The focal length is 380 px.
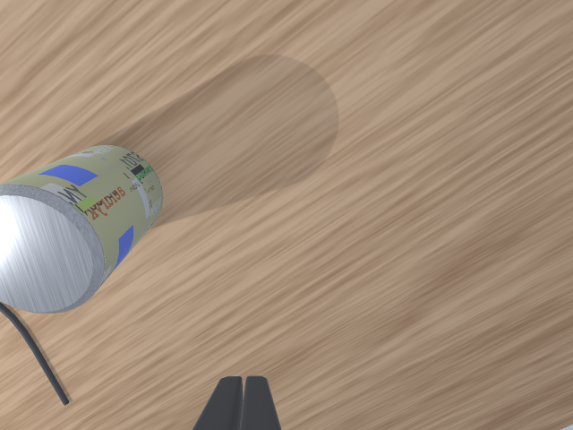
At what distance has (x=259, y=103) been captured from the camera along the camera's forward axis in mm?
269

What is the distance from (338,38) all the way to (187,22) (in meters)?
0.102

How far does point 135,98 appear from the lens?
0.878 feet

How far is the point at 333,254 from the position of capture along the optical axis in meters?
0.313

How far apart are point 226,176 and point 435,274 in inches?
7.63

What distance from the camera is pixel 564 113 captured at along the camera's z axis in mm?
273

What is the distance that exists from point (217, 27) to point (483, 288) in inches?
11.68

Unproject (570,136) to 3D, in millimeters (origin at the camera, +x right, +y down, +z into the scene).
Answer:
(211, -58, 279)

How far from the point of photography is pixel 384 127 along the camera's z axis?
0.276 metres

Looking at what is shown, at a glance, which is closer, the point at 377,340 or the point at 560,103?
the point at 560,103

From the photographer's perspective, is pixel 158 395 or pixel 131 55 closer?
pixel 131 55

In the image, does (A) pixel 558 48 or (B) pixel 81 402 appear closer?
(A) pixel 558 48

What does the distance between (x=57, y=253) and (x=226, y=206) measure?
0.130 metres

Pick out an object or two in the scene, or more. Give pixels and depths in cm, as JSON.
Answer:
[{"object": "can", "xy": [72, 226], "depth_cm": 18.4}]

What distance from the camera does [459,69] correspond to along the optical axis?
10.30 inches

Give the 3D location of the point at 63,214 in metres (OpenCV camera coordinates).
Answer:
(-0.108, 0.000, 0.182)

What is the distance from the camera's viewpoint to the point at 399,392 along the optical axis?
368 millimetres

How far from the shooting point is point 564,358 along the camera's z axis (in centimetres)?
35.4
